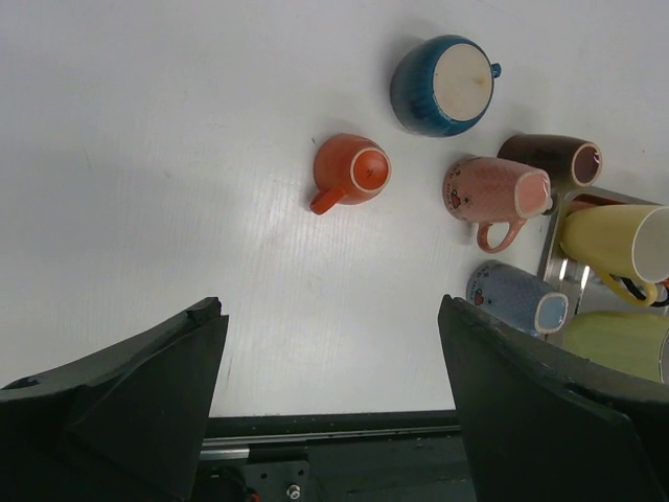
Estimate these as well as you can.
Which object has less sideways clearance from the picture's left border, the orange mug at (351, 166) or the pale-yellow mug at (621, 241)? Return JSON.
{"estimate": "the orange mug"}
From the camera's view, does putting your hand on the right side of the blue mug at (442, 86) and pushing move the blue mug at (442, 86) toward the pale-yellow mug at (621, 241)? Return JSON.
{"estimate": "no"}
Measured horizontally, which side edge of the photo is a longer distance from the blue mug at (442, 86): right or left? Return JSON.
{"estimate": "left"}
